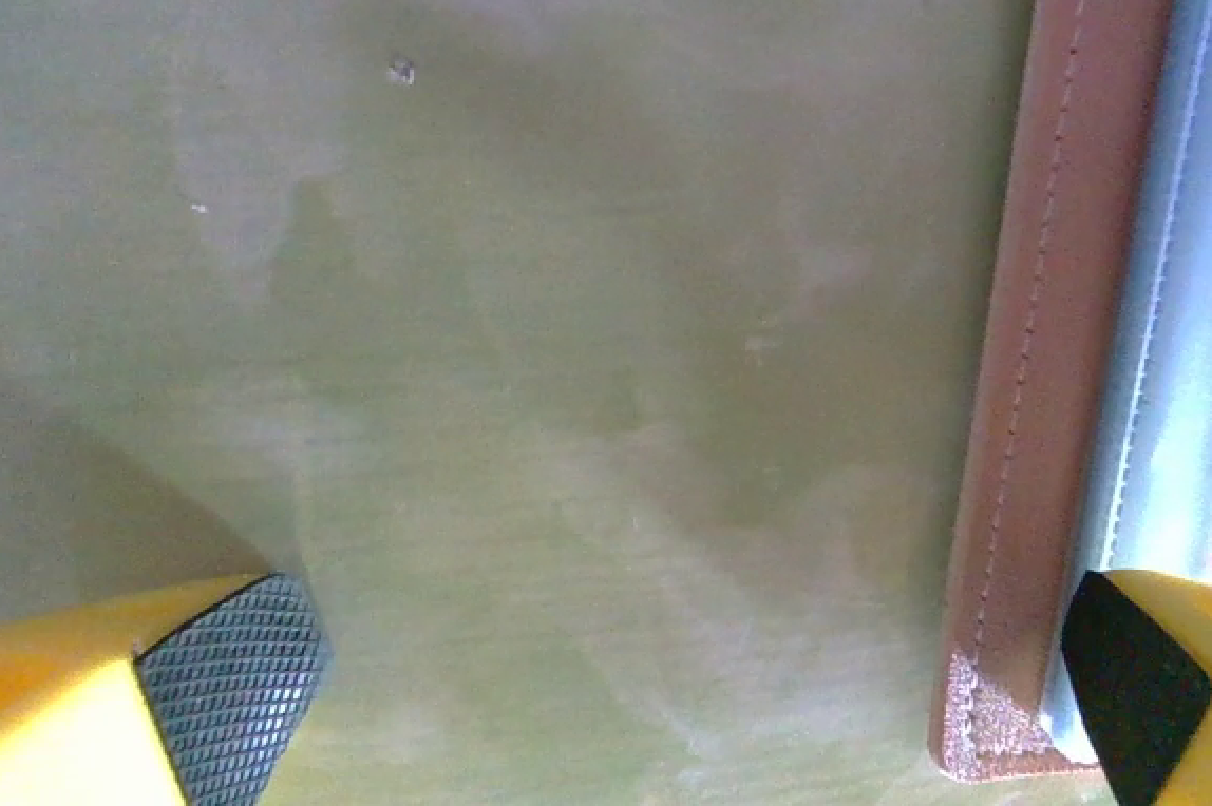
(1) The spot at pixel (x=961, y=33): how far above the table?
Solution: about 0.0 cm
